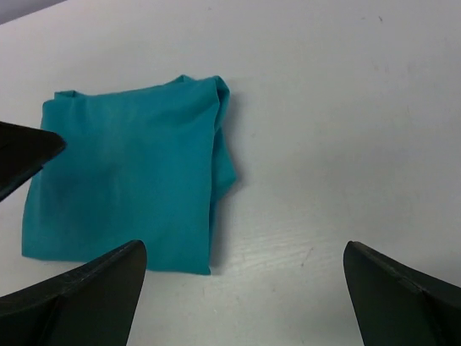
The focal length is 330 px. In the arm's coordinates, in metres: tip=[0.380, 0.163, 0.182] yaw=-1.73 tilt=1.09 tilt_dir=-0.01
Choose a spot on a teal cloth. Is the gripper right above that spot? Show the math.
Teal cloth: pixel (143, 173)
Going straight down, the gripper lands at: (289, 257)
Error right in the picture ≈ -0.141 m
Error up in the picture ≈ 0.084 m
Picture right, in the arm's axes = (cos(yaw), sin(yaw)) = (cos(-1.73), sin(-1.73)) = (-0.159, -0.987)
Picture up, in the arm's axes = (-sin(yaw), cos(yaw)) = (0.987, -0.159)
Move = error right × picture right + error up × picture up = -0.141 × (-0.159, -0.987) + 0.084 × (0.987, -0.159) = (0.105, 0.126) m
New position = tip + move = (0.380, 0.163) + (0.105, 0.126) = (0.485, 0.289) m
Length of the move = √(0.105² + 0.126²) = 0.164 m
Lined up (within 0.02 m)? 0.164 ≥ 0.02, so no
